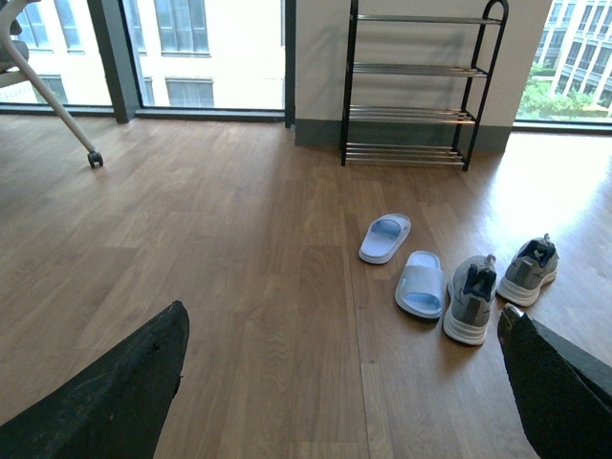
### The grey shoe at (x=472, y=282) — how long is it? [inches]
about 6.6 inches

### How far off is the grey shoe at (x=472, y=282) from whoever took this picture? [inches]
about 27.8 inches

